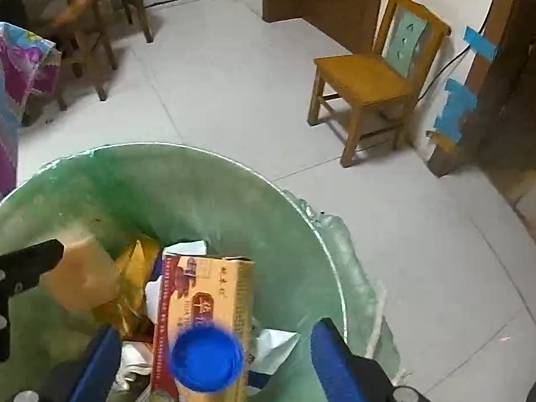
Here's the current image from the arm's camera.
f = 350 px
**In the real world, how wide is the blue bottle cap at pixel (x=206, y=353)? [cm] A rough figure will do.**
Looks like 4 cm.

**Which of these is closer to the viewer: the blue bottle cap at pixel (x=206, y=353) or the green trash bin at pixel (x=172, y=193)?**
Going with the blue bottle cap.

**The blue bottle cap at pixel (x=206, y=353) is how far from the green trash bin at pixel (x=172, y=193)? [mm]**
Approximately 114 mm.

